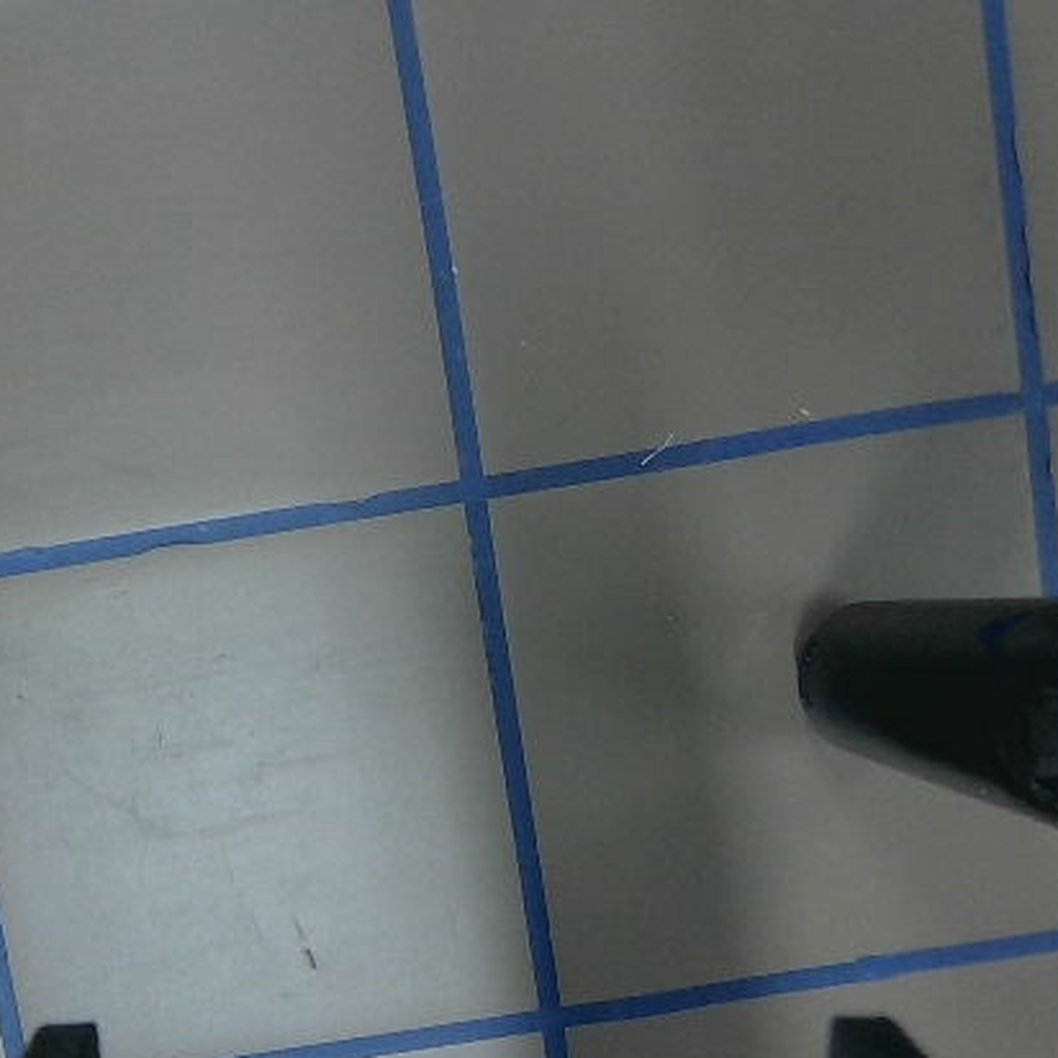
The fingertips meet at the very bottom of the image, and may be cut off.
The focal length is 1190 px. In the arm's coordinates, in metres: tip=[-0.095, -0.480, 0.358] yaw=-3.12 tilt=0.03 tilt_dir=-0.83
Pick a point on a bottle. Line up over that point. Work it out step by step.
Bottle: pixel (1033, 704)
Spot straight below the gripper: (408, 682)
Error right in the picture ≈ 0.176 m
Error up in the picture ≈ 0.016 m
Picture right, in the arm's axes = (cos(yaw), sin(yaw)) = (cos(-3.12), sin(-3.12)) = (-1.000, -0.022)
Picture up, in the arm's axes = (-sin(yaw), cos(yaw)) = (0.022, -1.000)
Move = error right * picture right + error up * picture up = 0.176 * (-1.000, -0.022) + 0.016 * (0.022, -1.000) = (-0.176, -0.020) m
Goal = tip + move = (-0.095, -0.480) + (-0.176, -0.020) = (-0.271, -0.500) m
Length of the move = sqrt((-0.176)^2 + (-0.020)^2) = 0.177 m
Lined up before moving (within 0.02 m)? 0.177 >= 0.02, so no
